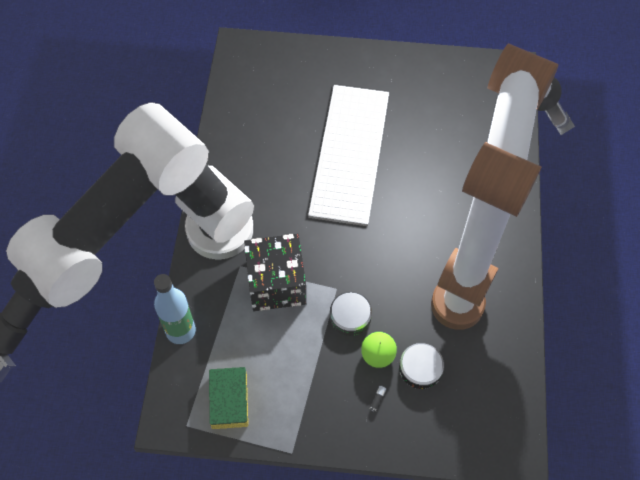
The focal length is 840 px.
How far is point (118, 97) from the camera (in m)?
2.761
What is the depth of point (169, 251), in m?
2.496
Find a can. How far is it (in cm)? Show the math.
Location: (350, 313)
Endpoints: (351, 292), (351, 335)
Apparent size = 335 - 292 = 43 px
True size: about 8.8 cm
Depth = focal length * true size / apparent size = 840 * 8.8 / 43 = 171.9 cm
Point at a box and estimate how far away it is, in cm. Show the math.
Location: (275, 272)
Endpoints: (271, 237), (280, 307)
Apparent size = sqrt((280 - 271)^2 + (307 - 237)^2) = 71 px
True size: about 14.2 cm
Depth = focal length * true size / apparent size = 840 * 14.2 / 71 = 168.0 cm
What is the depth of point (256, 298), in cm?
166.5
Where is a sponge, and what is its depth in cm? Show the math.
Location: (228, 398)
Endpoints: (228, 368), (228, 427)
Apparent size = 427 - 368 = 59 px
True size: about 11.3 cm
Depth = focal length * true size / apparent size = 840 * 11.3 / 59 = 160.9 cm
